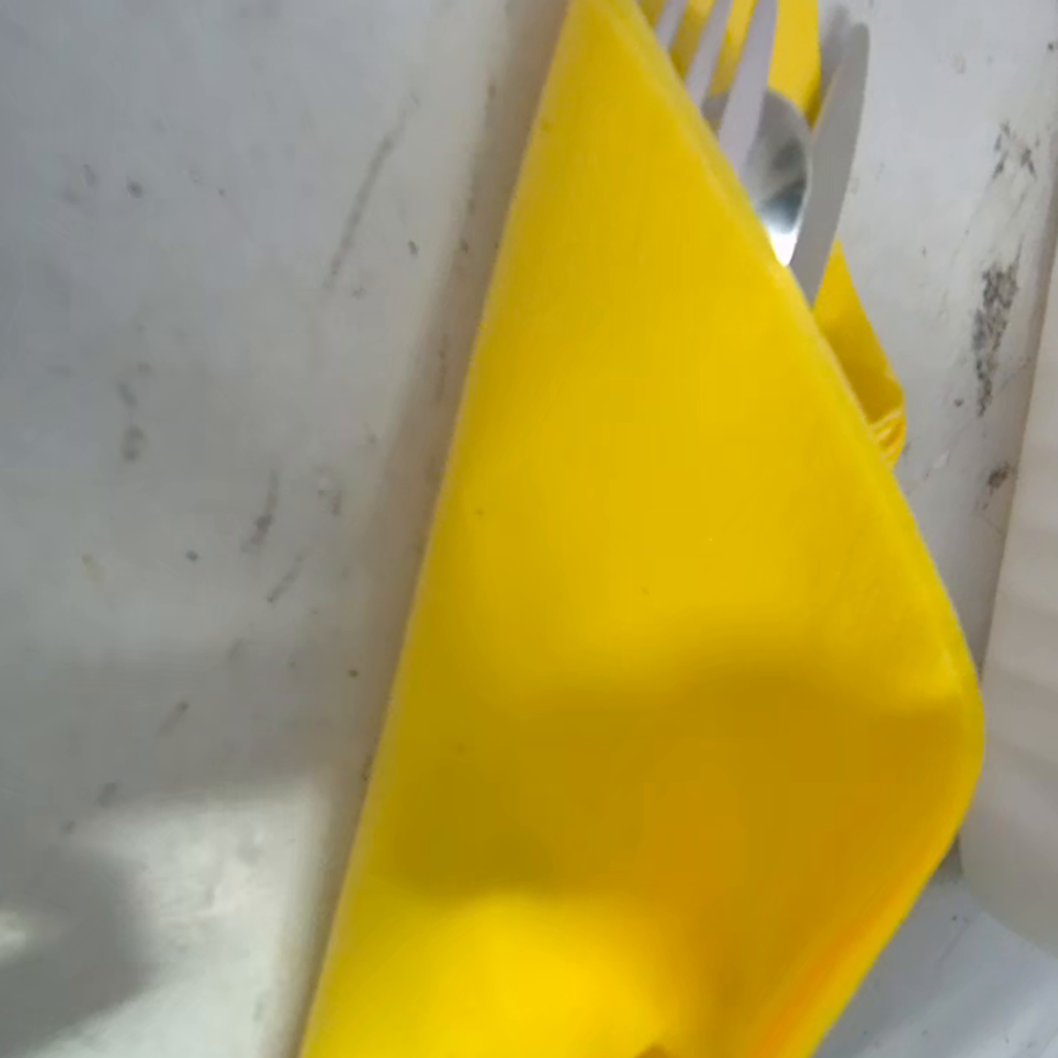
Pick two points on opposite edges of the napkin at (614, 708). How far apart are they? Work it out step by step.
Physical span ≈ 6.7 cm
Endpoints: (402, 656), (971, 797)
Span in the image = √((971 - 402)² + (797 - 656)²) = 586 px
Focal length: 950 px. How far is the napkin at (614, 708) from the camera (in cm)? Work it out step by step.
Distance from the camera = focal length · physical span / span in the image = 950 · 6.7 / 586 = 10.9 cm
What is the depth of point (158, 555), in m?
0.10
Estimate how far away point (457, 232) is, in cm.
10.9
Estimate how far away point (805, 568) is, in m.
0.11
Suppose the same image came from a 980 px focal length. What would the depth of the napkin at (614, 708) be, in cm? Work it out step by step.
Distance from the camera = focal length · physical span / span in the image = 980 · 6.7 / 586 = 11.2 cm
